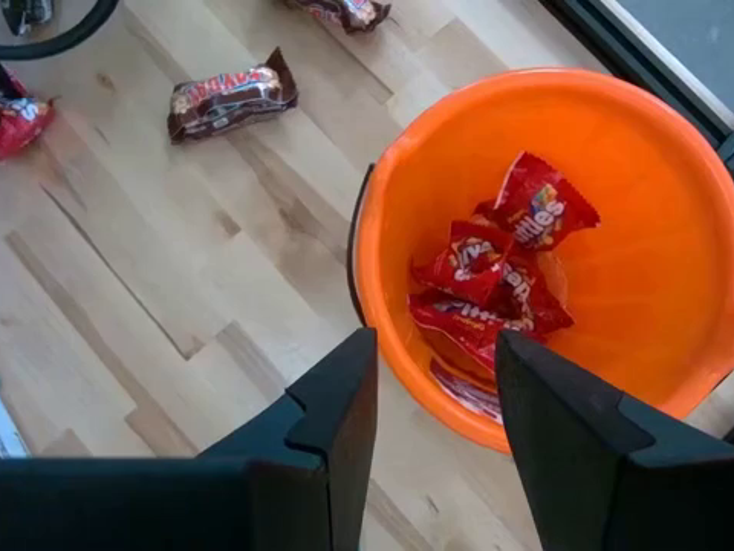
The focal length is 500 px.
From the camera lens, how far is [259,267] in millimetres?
351

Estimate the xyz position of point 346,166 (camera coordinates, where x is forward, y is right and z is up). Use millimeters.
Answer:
(353, -14, 77)

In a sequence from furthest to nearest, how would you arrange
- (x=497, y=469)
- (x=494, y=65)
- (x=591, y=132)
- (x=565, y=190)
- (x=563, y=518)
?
(x=494, y=65), (x=497, y=469), (x=565, y=190), (x=591, y=132), (x=563, y=518)

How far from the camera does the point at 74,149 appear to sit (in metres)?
0.371

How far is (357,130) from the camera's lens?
0.355m

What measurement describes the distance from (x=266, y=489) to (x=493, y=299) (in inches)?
10.42

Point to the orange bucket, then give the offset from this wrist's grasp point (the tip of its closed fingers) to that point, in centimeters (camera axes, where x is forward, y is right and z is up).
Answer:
[635, 182], offset (13.3, 11.7, 6.5)

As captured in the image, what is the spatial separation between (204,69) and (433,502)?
0.343m

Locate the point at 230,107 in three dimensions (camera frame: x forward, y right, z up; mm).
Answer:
(344, -92, 114)

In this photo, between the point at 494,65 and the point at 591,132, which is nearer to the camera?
the point at 591,132

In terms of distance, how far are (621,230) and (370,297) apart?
15.9 cm

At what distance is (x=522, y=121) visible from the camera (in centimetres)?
23.9

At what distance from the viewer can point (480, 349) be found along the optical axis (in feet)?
0.884

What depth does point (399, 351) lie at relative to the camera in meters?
0.206

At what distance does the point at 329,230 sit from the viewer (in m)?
0.349

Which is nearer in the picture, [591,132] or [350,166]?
[591,132]

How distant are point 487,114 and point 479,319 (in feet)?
0.372

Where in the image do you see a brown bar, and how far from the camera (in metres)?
(228, 92), 0.338 metres

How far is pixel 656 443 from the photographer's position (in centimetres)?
6.0
